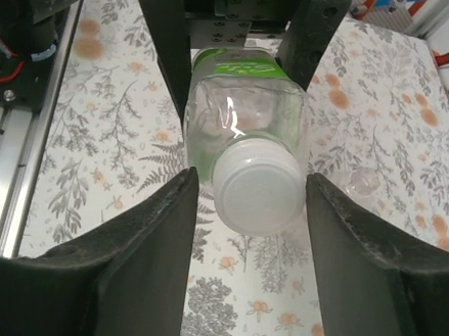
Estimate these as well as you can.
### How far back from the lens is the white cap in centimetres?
13.6cm

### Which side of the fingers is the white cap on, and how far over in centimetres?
0.3cm to the right

